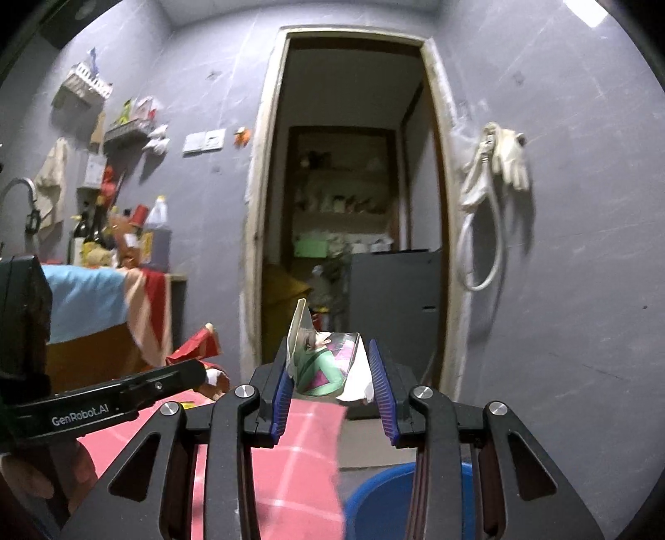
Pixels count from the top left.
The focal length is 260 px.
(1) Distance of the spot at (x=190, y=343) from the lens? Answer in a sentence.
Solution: The camera is separated from the spot at (x=190, y=343) by 0.5 ft.
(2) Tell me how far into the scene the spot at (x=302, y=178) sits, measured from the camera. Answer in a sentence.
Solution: The distance between the lens and the spot at (x=302, y=178) is 6.8 ft.
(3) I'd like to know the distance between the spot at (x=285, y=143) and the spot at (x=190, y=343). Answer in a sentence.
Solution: The 3D distance between the spot at (x=285, y=143) and the spot at (x=190, y=343) comes to 7.4 ft.
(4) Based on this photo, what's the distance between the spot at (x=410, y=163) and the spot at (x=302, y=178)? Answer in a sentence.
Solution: distance from the spot at (x=410, y=163) to the spot at (x=302, y=178) is roughly 3.0 ft
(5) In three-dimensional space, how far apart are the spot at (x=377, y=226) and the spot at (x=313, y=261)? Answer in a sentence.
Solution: The distance separating the spot at (x=377, y=226) and the spot at (x=313, y=261) is roughly 2.0 ft.
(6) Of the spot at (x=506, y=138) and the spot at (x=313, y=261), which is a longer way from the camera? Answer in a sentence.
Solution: In terms of distance to the camera, between the spot at (x=506, y=138) and the spot at (x=313, y=261) the larger belongs to the spot at (x=313, y=261).
